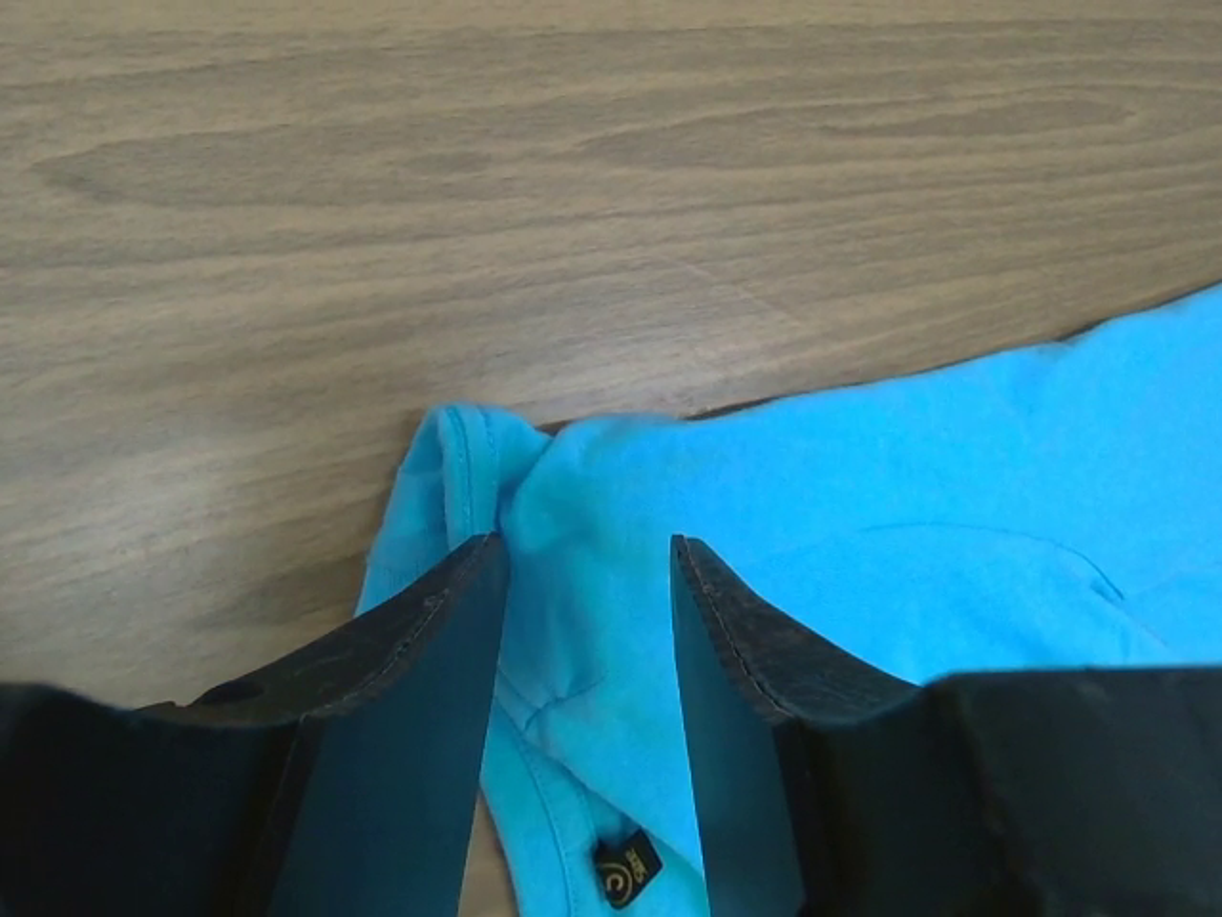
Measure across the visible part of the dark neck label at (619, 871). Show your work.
Real span ≈ 1.6 cm
Opposite edges: (597, 878), (660, 859)
Apparent span = √((660 − 597)² + (878 − 859)²) = 66 px
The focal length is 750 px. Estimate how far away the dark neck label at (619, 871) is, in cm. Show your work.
Depth = focal length × real span ÷ apparent span = 750 × 1.6 ÷ 66 = 18.2 cm
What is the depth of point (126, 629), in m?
0.152
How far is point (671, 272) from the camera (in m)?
0.196
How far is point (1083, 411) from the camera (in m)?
0.241
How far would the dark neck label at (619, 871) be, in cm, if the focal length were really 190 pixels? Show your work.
Depth = focal length × real span ÷ apparent span = 190 × 1.6 ÷ 66 = 4.6 cm
